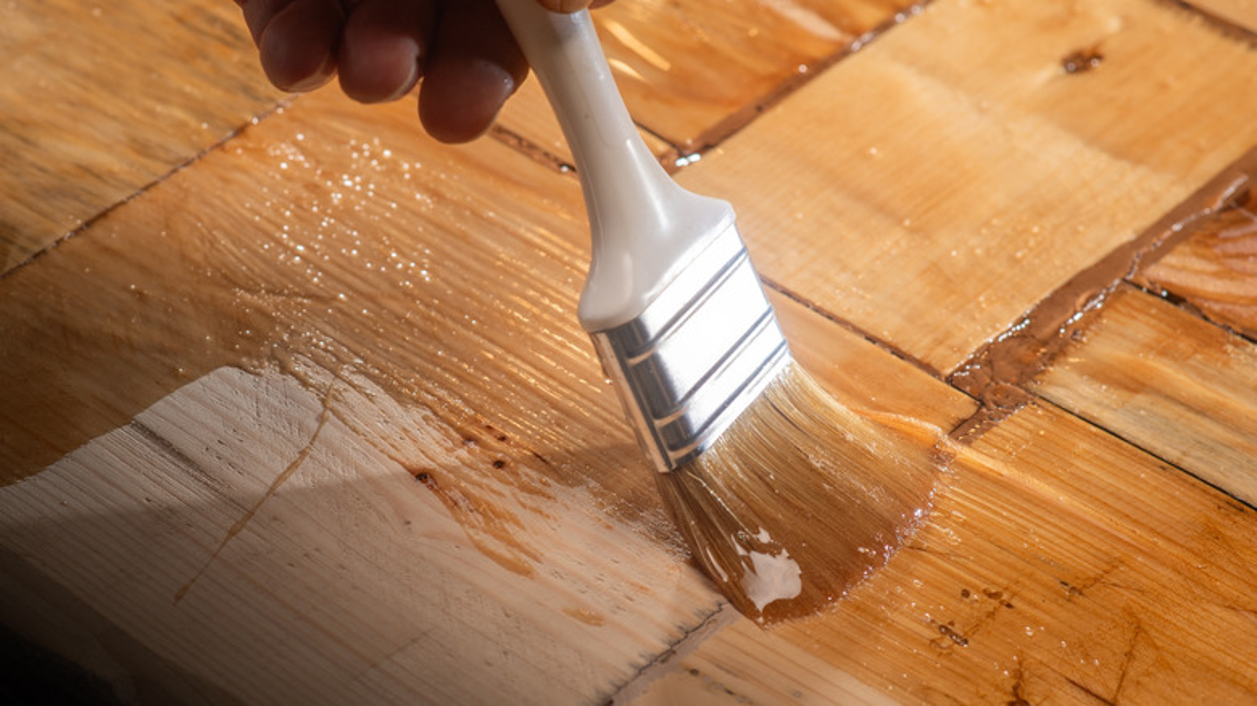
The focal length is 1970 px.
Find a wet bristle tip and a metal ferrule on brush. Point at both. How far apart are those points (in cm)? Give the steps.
Wet bristle tip: at (800, 498), depth: about 47.6 cm
Metal ferrule on brush: at (695, 353), depth: about 46.4 cm
Gap across the image: about 4.3 cm
Depth gap = 47.6 - 46.4 = 1.2 cm
Straight-line distance = sqrt(gap across the image^2 + depth gap^2) = sqrt(4.3^2 + 1.2^2) = 4.5 cm
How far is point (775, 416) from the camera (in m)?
0.48
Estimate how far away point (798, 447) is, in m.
0.48
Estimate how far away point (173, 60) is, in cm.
59.8
